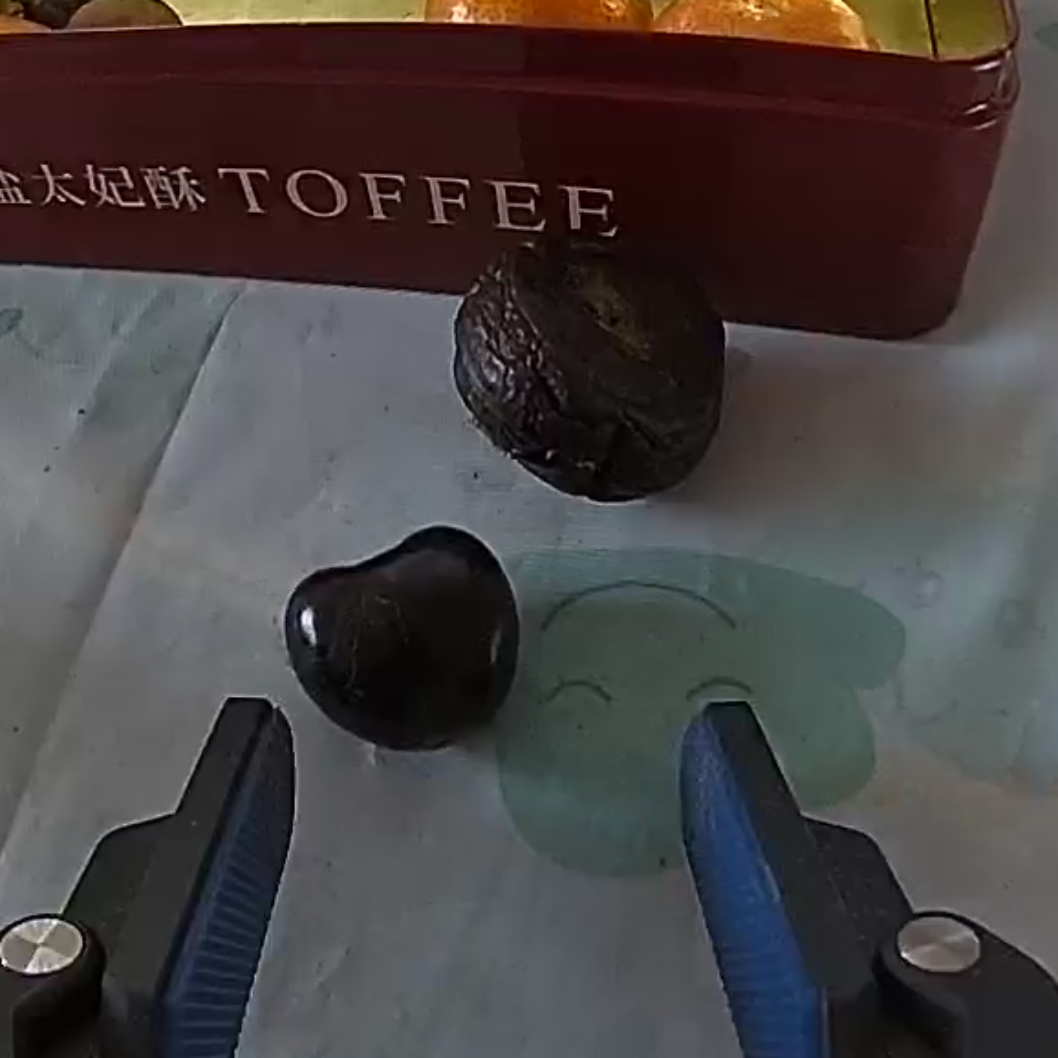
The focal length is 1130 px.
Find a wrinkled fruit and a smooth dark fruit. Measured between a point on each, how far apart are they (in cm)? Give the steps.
Wrinkled fruit: pixel (586, 370), depth: about 13.5 cm
Smooth dark fruit: pixel (403, 636), depth: about 12.6 cm
Gap in the image plane: about 3.7 cm
Depth gap = 13.5 - 12.6 = 0.9 cm
Distance = sqrt(gap in the image plane^2 + depth gap^2) = sqrt(3.7^2 + 0.9^2) = 3.8 cm
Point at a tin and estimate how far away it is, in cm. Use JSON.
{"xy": [379, 172], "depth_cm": 16.2}
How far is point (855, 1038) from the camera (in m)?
0.069
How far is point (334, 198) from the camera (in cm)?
16.8
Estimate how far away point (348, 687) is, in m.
0.126
